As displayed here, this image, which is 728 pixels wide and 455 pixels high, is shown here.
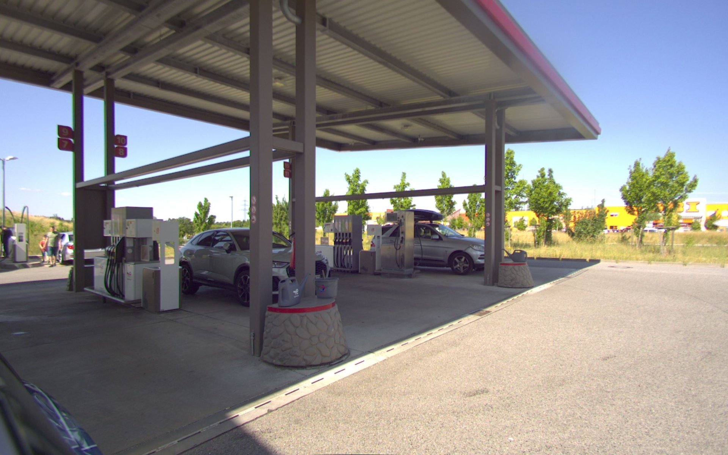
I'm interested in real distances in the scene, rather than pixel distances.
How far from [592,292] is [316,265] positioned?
6.96m

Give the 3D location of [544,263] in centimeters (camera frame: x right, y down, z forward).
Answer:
(810, 157, 1645)

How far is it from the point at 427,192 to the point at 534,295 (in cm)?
401

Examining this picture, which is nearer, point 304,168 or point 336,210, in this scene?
point 304,168

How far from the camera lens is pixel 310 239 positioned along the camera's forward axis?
4.91m

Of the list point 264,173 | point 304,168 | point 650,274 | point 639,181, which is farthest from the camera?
point 639,181

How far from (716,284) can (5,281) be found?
20.7 m

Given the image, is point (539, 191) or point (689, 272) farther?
point (539, 191)

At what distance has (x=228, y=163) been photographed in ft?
19.7

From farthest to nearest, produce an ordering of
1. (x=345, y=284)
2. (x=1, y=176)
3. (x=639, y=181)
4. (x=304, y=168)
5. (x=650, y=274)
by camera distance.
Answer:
(x=639, y=181) > (x=1, y=176) > (x=650, y=274) > (x=345, y=284) > (x=304, y=168)

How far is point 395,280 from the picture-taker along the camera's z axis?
37.2 ft

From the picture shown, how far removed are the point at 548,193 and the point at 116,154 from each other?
23978mm

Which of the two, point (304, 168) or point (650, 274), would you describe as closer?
point (304, 168)

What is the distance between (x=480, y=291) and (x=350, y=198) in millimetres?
5676

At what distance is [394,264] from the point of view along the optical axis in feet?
38.9

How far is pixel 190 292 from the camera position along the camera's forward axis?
9.03 meters

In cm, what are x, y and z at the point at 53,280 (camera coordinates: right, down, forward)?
(-1000, 172, 1240)

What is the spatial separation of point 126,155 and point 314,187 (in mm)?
8312

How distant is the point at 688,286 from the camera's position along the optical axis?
935cm

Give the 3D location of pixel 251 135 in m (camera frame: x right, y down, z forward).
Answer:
(-1.24, -1.03, 4.38)

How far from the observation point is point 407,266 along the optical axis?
38.5 feet

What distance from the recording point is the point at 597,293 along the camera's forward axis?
8274 mm

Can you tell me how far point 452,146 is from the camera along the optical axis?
1653cm
